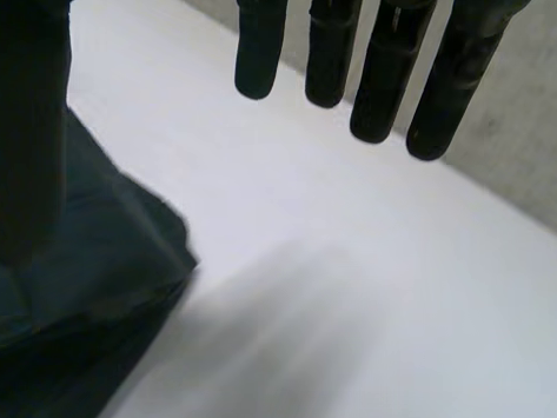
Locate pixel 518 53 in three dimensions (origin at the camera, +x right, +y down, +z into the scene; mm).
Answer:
(292, -190, 582)

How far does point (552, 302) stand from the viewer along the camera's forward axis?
0.50 m

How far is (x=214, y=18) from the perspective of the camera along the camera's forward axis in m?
0.80

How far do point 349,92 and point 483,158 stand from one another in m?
0.21

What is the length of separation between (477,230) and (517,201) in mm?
117

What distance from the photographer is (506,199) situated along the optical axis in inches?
25.09

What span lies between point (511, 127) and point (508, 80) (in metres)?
0.06

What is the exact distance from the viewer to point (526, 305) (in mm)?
479

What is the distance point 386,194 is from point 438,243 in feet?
0.27

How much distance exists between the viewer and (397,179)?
58.3 cm

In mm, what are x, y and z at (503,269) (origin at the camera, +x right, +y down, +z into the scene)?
(244, 65, 514)

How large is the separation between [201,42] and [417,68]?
0.31 metres

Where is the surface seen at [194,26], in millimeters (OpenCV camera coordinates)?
(-134, -292, 740)

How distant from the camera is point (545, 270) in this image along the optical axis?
54.2 centimetres

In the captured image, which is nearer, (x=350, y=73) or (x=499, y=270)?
(x=499, y=270)

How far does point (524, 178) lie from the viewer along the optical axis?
0.62m

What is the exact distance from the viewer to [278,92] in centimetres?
65.7

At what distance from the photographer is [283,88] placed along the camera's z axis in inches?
26.38

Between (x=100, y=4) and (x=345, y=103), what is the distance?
0.39 metres
